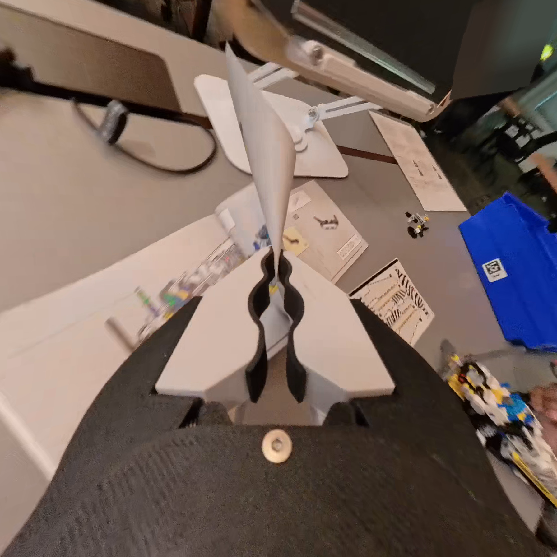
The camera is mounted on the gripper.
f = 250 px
Estimate the camera's range to the blue bin at x=525, y=274. No need to be exact. -> 44 cm
Estimate the camera's range to point x=13, y=406. No need to be exact. -> 14 cm
Estimate the camera's range to the instruction booklet at x=325, y=232. No need to be exact. -> 33 cm
Estimate the camera's range to point x=398, y=392. No need to be exact. -> 6 cm
Estimate the camera's range to point x=100, y=169. No need to be exact. -> 22 cm
